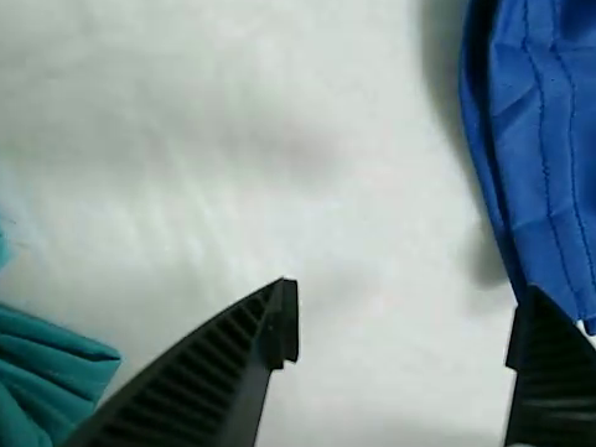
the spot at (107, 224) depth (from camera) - 16.0 cm
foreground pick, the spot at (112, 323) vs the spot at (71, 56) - the spot at (71, 56)
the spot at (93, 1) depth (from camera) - 12.8 cm
